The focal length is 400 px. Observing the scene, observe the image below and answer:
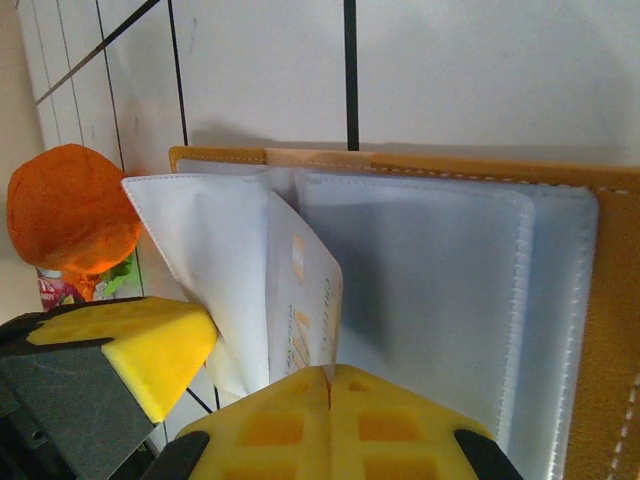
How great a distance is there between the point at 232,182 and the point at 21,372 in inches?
3.61

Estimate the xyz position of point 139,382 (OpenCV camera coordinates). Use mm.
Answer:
(-62, 47, 134)

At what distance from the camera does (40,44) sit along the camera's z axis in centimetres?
37.2

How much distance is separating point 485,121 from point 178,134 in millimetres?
140

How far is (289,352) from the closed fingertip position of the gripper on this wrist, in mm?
29

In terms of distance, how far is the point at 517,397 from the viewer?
0.073 metres

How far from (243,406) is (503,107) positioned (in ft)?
0.232

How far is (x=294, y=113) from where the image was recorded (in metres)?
0.111

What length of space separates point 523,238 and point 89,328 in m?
0.148

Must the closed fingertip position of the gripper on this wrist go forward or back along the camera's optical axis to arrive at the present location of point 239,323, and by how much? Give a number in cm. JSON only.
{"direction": "forward", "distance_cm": 5.0}

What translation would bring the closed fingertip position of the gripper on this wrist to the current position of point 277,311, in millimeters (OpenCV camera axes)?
(-15, -13, 31)

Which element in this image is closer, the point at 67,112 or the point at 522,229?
the point at 522,229

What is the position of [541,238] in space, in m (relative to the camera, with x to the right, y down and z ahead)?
(0.037, -0.001, 0.065)

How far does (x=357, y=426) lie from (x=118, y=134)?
23.8cm

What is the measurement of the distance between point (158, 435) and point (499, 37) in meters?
0.342

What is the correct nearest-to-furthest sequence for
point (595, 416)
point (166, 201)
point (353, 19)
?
point (595, 416), point (353, 19), point (166, 201)

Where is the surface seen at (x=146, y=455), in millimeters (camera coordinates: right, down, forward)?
(-148, 181, 335)

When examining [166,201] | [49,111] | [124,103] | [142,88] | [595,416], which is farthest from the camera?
[49,111]

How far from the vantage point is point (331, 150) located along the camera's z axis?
10.2 cm

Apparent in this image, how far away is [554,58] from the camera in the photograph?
0.201 ft

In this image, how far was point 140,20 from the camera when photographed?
18.1 cm

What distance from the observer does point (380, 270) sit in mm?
92

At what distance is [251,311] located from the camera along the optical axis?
13.8 centimetres

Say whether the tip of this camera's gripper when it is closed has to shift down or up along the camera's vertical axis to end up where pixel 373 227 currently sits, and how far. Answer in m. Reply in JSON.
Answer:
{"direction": "up", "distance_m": 0.038}

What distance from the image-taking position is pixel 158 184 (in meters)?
0.132

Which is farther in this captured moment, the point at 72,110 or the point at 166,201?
the point at 72,110

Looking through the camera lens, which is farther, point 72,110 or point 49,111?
point 49,111
